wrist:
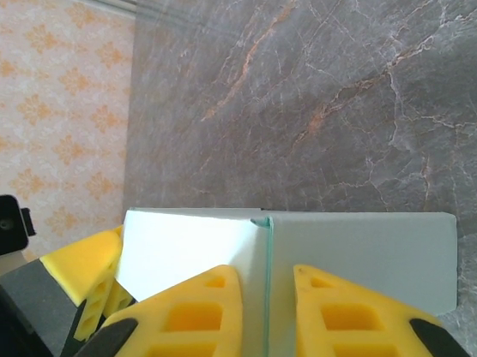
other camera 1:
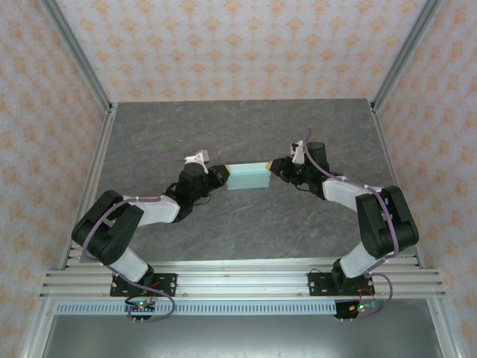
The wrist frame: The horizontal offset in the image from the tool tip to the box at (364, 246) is 1.1 inches right.
